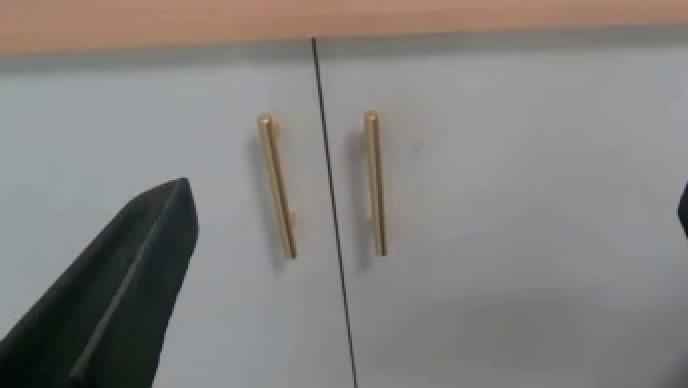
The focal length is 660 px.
Less than 1000mm from the camera: is that where pixel [307, 55] is?
=> yes
Less than 300mm from the camera: is that where pixel [133, 9] is?
=> no
Less than 2000mm from the camera: is that where pixel [219, 359] is?
=> yes
Less than 210mm from the camera: is that where pixel [479, 69] is?
=> no
Less than 400mm from the camera: is that where pixel [547, 239] is?
=> no
Less than 1000mm from the camera: is that where pixel [117, 173] is?
=> yes
Work out how far pixel [71, 23] is from the camera's viewpoint. (in millimetres) Number only.
=> 444
